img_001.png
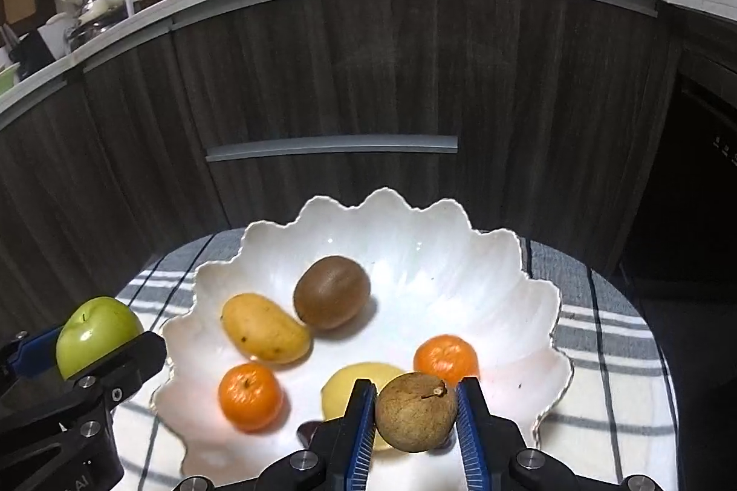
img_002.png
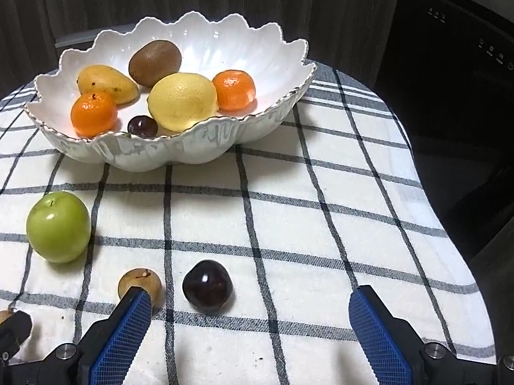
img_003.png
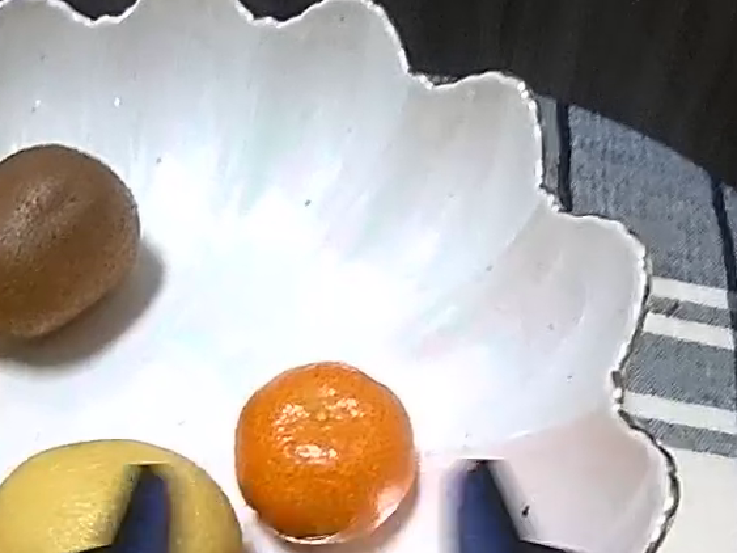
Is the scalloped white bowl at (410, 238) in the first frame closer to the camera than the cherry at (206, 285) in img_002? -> no
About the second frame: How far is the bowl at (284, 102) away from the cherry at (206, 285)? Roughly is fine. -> 131 millimetres
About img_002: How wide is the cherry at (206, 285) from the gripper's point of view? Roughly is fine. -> 28 millimetres
